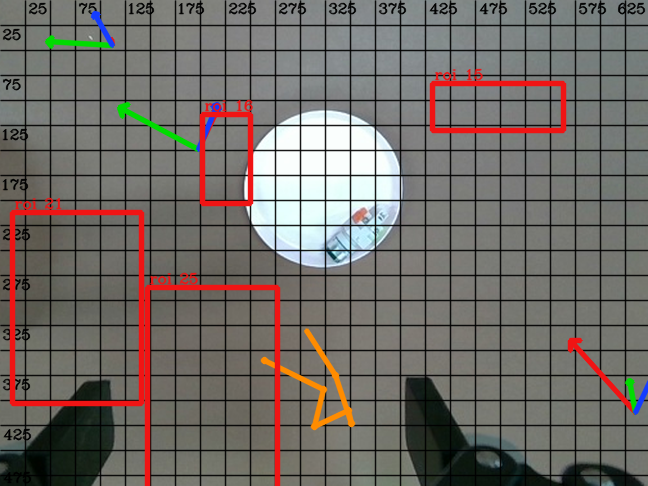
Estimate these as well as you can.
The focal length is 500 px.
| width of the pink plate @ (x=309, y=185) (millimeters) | 187 |
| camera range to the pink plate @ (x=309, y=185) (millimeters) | 598 |
